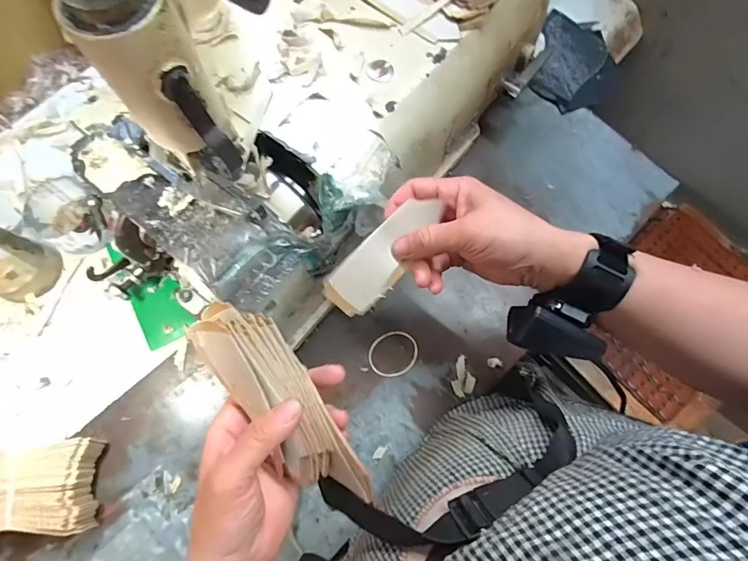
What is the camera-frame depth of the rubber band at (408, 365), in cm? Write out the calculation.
Opposite edges: (367, 353), (418, 353)
True span across the view: about 5.4 cm
Apparent span = 418 - 367 = 51 px
Focal length: about 430 px
Distance from the camera = focal length * true span / apparent span = 430 * 5.4 / 51 = 45.5 cm
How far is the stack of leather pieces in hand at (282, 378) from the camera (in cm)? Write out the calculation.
Opposite edges: (231, 305), (364, 501)
True span across the view: about 14.5 cm
Apparent span = sqrt((364 - 231)^2 + (501 - 305)^2) = 237 px
Distance from the camera = focal length * true span / apparent span = 430 * 14.5 / 237 = 26.3 cm
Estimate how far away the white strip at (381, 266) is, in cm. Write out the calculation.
Opposite edges: (334, 305), (441, 200)
True span across the view: about 11.0 cm
Apparent span = sqrt((441 - 334)^2 + (305 - 200)^2) = 150 px
Distance from the camera = focal length * true span / apparent span = 430 * 11.0 / 150 = 31.5 cm
